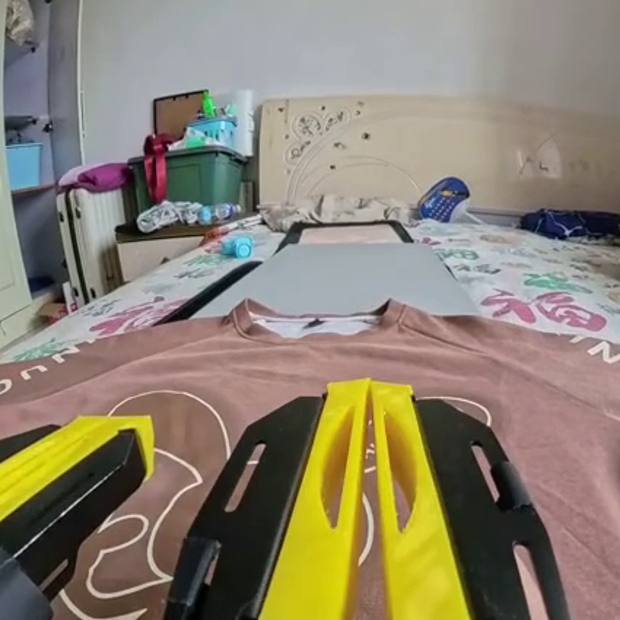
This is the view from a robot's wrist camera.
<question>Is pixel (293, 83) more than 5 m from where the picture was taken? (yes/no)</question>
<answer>no</answer>
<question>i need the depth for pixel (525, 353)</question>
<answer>0.51 m</answer>
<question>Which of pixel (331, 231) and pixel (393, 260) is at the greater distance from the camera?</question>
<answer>pixel (331, 231)</answer>
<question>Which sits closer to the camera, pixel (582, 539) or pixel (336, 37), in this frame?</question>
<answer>pixel (582, 539)</answer>
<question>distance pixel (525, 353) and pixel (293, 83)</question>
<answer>2.52 m</answer>
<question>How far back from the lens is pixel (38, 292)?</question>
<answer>2.90 m</answer>
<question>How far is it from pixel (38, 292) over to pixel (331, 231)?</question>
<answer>2.46 m</answer>
